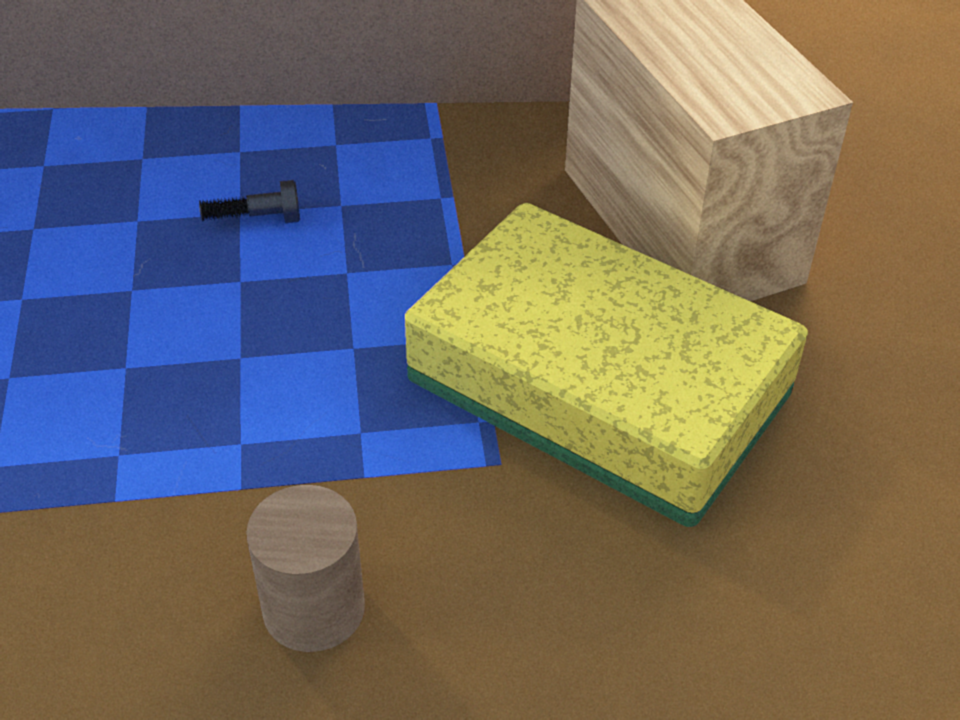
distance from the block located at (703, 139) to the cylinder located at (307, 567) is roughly 17.2 cm
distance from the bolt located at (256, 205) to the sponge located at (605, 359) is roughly 15.0 cm
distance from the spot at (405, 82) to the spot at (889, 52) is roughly 20.6 cm
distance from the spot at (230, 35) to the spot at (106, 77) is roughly 5.3 cm
